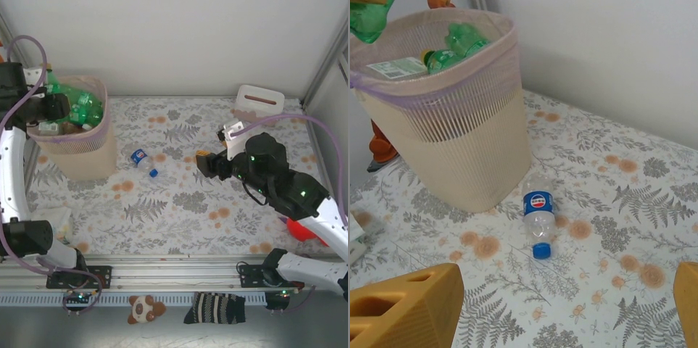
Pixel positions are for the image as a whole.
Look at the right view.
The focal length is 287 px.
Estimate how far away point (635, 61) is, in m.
0.67
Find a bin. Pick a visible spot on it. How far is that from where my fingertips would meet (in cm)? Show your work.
Where the fingertips would meet: at (568, 277), depth: about 9.4 cm
Bin: at (472, 145), depth: about 45.2 cm
Forward = object depth - fingertip depth = 45.2 - 9.4 = 35.8 cm
Right of the fingertips: about -14.9 cm
Down from the fingertips: about -7.9 cm
Total distance = sqrt(forward^2 + right^2 + down^2) = sqrt(35.8^2 + (-14.9)^2 + (-7.9)^2) = 39.6 cm
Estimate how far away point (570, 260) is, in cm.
49.1
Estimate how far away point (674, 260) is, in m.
0.48
